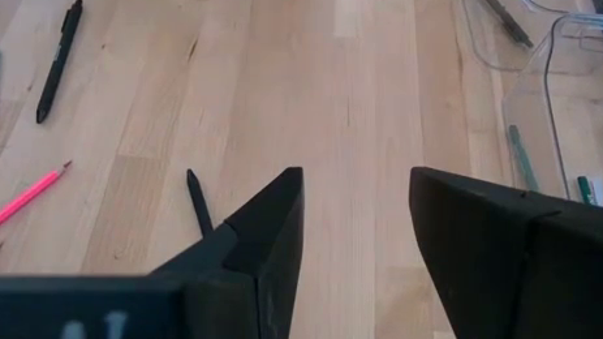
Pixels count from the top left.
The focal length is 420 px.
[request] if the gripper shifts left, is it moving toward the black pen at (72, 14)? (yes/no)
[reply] yes
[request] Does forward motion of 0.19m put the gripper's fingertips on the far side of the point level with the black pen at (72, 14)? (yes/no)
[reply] no
